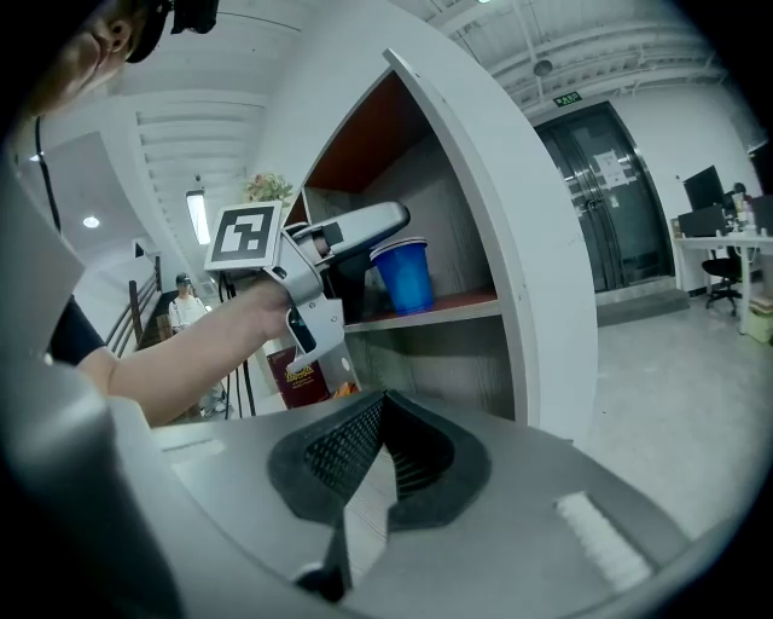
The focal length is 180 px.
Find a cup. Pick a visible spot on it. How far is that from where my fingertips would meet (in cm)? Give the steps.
Where the fingertips would meet: pixel (376, 391), depth ≈ 10.7 cm
Cup: pixel (405, 277), depth ≈ 20.8 cm
Forward = object depth - fingertip depth = 20.8 - 10.7 = 10.1 cm
Right of the fingertips ≈ 2.8 cm
Down from the fingertips ≈ -8.5 cm
Distance = √(forward² + right² + down²) = √(10.1² + 2.8² + (-8.5)²) = 13.5 cm
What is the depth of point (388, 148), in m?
0.255
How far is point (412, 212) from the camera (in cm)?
30.2
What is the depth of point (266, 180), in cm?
47.2
